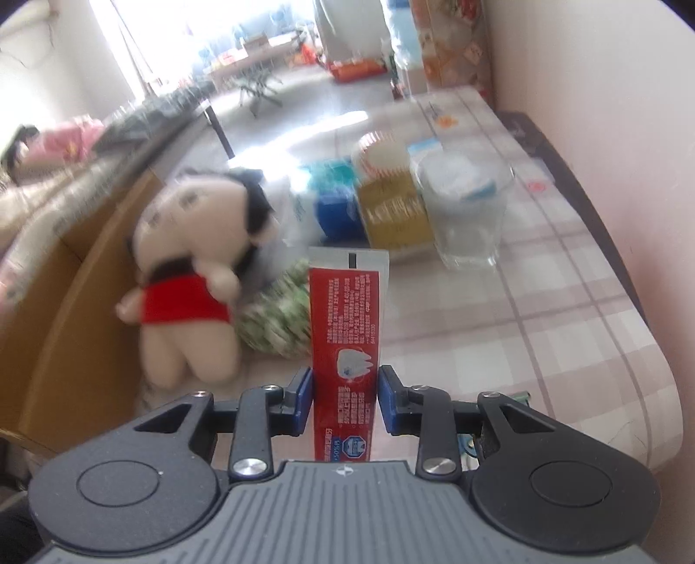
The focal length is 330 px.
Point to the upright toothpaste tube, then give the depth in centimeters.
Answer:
(345, 330), 12.3 centimeters

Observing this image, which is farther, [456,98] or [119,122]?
[119,122]

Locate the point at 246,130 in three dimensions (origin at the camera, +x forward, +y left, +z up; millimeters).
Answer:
(1844, 652, 1075)

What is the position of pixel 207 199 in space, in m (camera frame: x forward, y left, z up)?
(0.251, 0.119, 0.082)

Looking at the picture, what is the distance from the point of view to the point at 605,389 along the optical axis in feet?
0.480

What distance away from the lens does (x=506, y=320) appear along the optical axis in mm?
211

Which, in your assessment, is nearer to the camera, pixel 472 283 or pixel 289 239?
pixel 472 283

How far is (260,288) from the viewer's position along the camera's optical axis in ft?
0.983

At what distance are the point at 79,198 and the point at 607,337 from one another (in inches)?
40.04

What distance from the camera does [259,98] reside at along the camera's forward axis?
2.030 meters

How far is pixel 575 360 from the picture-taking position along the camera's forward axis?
0.556 ft

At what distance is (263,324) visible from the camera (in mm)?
236

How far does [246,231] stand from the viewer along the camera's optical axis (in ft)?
0.884

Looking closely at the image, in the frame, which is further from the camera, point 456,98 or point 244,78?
point 244,78

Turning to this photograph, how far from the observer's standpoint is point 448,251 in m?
0.250

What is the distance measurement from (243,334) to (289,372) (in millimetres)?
50

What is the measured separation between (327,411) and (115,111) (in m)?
3.505

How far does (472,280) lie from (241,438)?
0.216m
